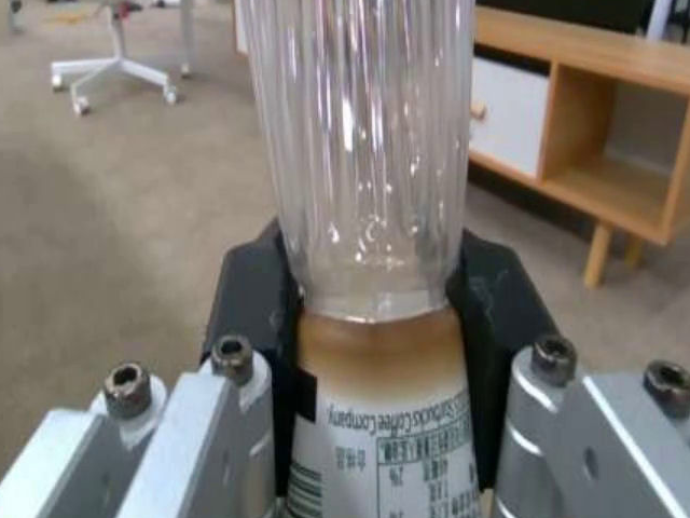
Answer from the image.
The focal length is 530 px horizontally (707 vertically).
Prompt: When you look at this photo, can you tell me which of the two, the point at column 90, row 39 or the point at column 9, row 108, is positioned farther away from the camera that took it? Format: JSON
Response: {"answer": "point at column 90, row 39"}

Prompt: When you look at this photo, can you tell me which of the two, the point at column 26, row 105 or the point at column 52, row 8, is positioned farther away from the camera that took it? Format: JSON
Response: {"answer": "point at column 52, row 8"}

Prompt: When you look at this photo, can you tell me which of the two, the point at column 584, row 68 or the point at column 551, row 214, is positioned farther away from the camera that took it? Format: JSON
Response: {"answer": "point at column 551, row 214"}

Prompt: What is the distance between the camera and the point at column 174, row 242, in m? Format: JSON
Response: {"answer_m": 1.37}

